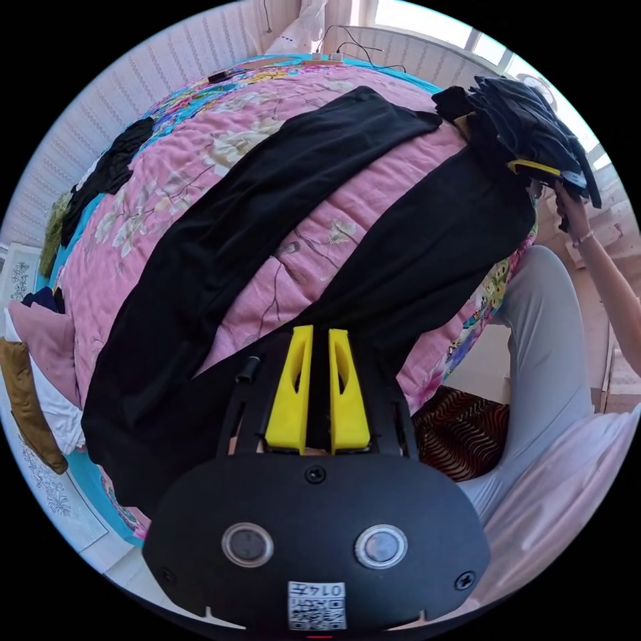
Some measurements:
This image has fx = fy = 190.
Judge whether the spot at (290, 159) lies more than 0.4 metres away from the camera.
No.
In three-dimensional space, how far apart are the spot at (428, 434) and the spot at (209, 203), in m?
About 0.678 metres.
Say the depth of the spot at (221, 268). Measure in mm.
About 192 millimetres.
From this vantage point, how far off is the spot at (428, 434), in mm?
About 409 millimetres.
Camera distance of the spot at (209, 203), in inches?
About 8.3 inches.
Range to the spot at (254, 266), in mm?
About 202 millimetres.
